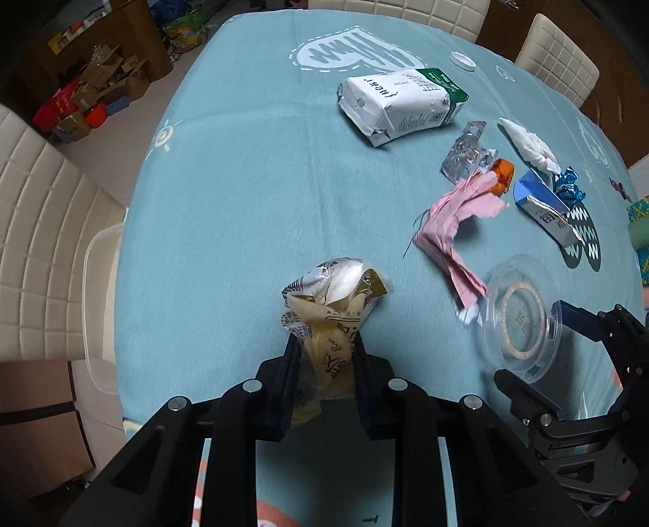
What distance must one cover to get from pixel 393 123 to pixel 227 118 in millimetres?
139

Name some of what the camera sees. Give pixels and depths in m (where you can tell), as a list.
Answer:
- clear plastic bin (99, 308)
- foil blister pack (466, 152): 0.170 m
- white-and-green carton (399, 103): 0.138 m
- crumpled tan wrapper (330, 308): 0.099 m
- blue tablecloth (243, 194): 0.159 m

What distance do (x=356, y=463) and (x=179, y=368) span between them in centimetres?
13.1

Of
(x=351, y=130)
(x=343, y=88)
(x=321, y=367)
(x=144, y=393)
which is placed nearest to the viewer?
(x=321, y=367)

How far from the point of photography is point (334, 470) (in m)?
0.125

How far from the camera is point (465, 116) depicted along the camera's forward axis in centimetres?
19.4

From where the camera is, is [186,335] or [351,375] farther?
[186,335]

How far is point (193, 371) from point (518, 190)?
309mm

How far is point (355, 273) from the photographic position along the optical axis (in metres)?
0.105

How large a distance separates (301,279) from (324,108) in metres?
0.164

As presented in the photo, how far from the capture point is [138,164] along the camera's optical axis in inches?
39.48

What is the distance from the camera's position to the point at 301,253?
15.3 centimetres

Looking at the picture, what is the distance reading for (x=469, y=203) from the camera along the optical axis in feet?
0.421

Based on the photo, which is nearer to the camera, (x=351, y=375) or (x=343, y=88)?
(x=351, y=375)

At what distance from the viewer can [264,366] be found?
0.093 meters

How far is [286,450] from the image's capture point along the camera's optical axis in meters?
0.127

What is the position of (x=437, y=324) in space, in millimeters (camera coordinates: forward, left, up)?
(149, -74, -32)

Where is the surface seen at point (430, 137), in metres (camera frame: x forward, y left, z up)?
(0.181, -0.093, 0.122)
